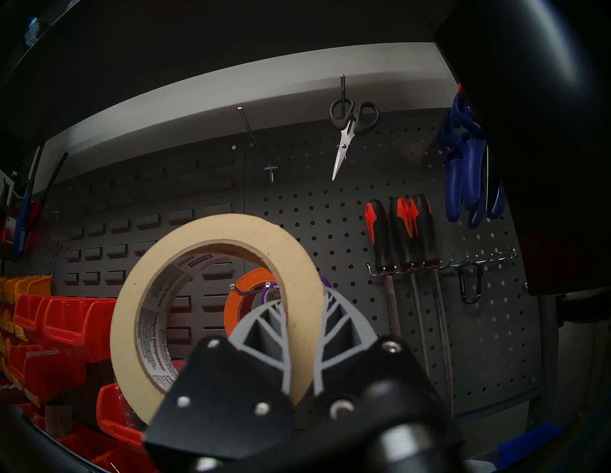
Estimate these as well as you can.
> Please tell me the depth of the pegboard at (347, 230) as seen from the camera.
I'd estimate 36.0 cm.
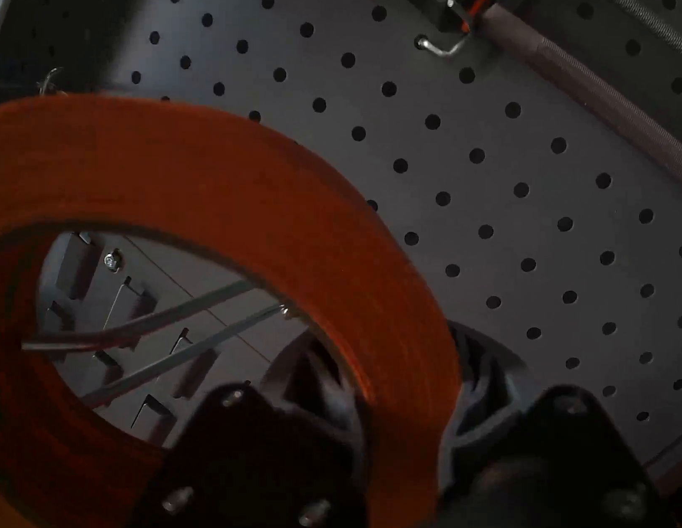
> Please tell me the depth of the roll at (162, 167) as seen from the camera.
I'd estimate 6.4 cm.
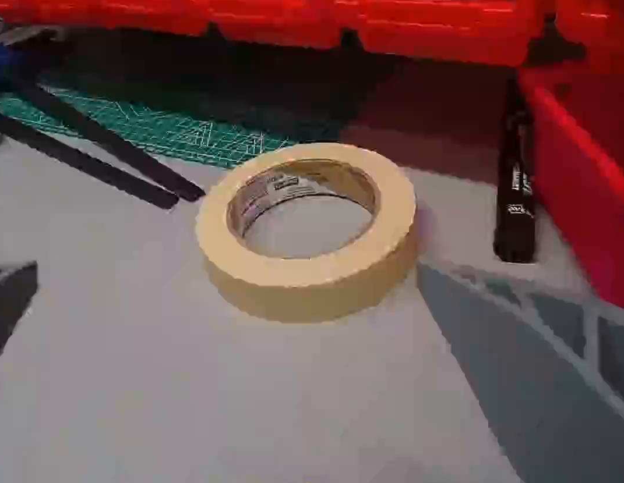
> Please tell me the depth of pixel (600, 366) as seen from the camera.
I'd estimate 8.2 cm.
